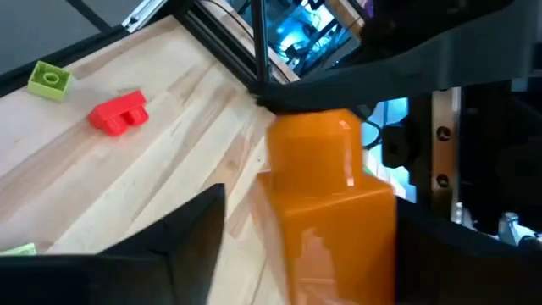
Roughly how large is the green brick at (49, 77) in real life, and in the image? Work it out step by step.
Physical size ≈ 3.7 cm
Opposite edges: (44, 96), (53, 66)
Size in pixels = √((53 - 44)² + (96 - 66)²) = 31 px
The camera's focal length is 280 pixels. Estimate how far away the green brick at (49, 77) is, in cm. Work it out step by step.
Depth = focal length × physical size / size in pixels = 280 × 3.7 / 31 = 33.4 cm
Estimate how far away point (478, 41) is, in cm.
7.5
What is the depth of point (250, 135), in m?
0.510
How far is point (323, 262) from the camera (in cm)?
7.1
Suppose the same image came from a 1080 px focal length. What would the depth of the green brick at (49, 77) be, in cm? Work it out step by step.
Depth = focal length × physical size / size in pixels = 1080 × 3.7 / 31 = 128.9 cm
